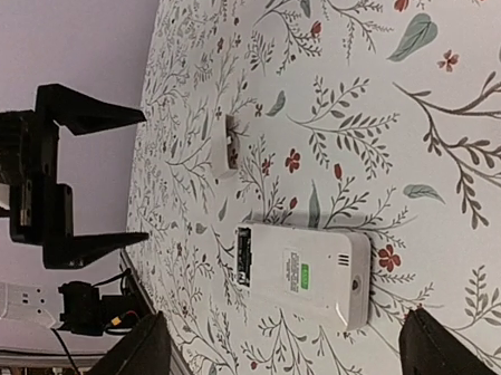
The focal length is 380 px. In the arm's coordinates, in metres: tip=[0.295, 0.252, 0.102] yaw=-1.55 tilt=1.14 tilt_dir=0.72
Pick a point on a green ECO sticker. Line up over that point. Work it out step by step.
Green ECO sticker: at (304, 267)
Going straight down, the gripper lands at: (460, 295)
Error right in the image: about -0.091 m
Error up in the image: about 0.018 m
Image right, in the arm's axes = (cos(yaw), sin(yaw)) = (cos(-1.55), sin(-1.55)) = (0.021, -1.000)
Image up, in the arm's axes = (-sin(yaw), cos(yaw)) = (1.000, 0.021)
Move = error right * image right + error up * image up = -0.091 * (0.021, -1.000) + 0.018 * (1.000, 0.021) = (0.016, 0.091) m
Goal = tip + move = (0.295, 0.252) + (0.016, 0.091) = (0.311, 0.343) m
Distance to move = sqrt(0.016^2 + 0.091^2) = 0.092 m
Lined up before moving (within 0.02 m)? 0.092 >= 0.02, so no
